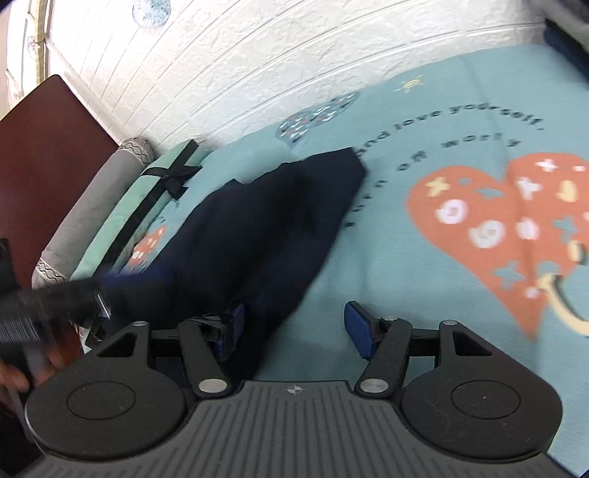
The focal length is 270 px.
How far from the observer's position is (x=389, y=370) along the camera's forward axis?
6.0cm

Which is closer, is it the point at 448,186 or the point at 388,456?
the point at 388,456

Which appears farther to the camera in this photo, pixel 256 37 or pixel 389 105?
pixel 256 37

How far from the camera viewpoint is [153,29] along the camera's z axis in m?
0.438

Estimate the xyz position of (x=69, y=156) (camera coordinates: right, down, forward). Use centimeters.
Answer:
(-79.9, -28.6, 69.3)

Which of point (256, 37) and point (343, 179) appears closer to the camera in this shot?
point (343, 179)

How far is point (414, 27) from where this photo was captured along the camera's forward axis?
30.9cm

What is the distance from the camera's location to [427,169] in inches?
7.39

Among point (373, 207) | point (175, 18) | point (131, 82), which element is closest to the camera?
point (373, 207)

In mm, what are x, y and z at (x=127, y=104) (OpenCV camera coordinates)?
(-527, -421, 672)

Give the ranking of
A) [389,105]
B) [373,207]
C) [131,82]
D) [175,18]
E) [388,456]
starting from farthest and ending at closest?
[131,82], [175,18], [389,105], [373,207], [388,456]

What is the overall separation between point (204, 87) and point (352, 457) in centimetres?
69.2

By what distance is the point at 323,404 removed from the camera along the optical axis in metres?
0.050

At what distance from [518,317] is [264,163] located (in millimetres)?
357

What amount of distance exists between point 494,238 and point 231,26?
559mm

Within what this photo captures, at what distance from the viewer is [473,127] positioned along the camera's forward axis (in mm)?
184

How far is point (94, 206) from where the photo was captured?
62.9 cm

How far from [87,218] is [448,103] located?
847 mm

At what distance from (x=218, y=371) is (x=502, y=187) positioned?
0.185m

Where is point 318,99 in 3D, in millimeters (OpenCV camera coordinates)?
(51, -277, 498)

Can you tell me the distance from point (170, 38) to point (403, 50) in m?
0.503

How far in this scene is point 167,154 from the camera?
0.657 metres

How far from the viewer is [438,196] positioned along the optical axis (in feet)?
0.544
